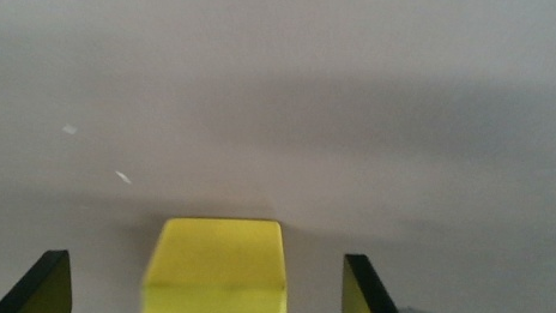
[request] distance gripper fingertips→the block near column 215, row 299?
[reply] 1.6 cm
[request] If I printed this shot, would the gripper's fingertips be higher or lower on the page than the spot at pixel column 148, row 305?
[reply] higher
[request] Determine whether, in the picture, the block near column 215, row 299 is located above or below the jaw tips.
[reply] below
